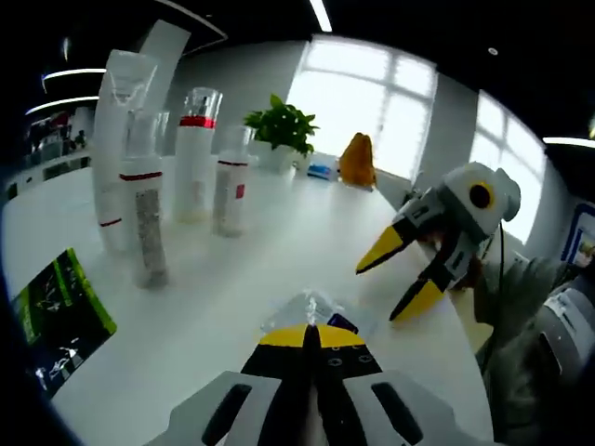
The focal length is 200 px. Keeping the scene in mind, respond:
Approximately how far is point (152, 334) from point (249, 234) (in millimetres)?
164

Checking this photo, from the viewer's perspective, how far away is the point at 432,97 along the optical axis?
1.548m

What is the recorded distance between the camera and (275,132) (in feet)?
2.634

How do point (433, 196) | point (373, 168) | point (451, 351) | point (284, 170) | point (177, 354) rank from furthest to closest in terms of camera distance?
point (373, 168)
point (284, 170)
point (433, 196)
point (451, 351)
point (177, 354)

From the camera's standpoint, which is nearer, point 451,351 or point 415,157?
point 451,351

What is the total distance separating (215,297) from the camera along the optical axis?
4.97 inches

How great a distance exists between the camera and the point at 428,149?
1.766m

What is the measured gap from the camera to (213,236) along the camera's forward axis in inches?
8.01

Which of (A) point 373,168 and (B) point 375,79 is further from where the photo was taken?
(B) point 375,79

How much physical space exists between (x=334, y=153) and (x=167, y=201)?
2.109 meters

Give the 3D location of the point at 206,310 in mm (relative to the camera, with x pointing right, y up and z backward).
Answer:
(-67, -51, -113)

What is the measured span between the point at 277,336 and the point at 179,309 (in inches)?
2.78

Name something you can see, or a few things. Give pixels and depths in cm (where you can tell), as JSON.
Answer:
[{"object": "small bottle", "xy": [230, 184], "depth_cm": 19.1}, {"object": "tall white tube", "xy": [121, 139]}, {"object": "clear sachet", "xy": [312, 313]}, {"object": "white table", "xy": [242, 268], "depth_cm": 16.6}, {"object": "potted plant", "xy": [284, 125], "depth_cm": 80.6}, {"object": "red-banded bottle", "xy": [195, 154], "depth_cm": 18.8}]

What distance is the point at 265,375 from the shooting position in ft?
0.197

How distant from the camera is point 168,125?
7.802 feet

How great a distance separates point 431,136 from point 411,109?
0.391 metres

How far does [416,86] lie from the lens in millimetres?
1564

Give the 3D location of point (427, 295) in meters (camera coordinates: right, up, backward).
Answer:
(0.098, -0.049, -0.135)
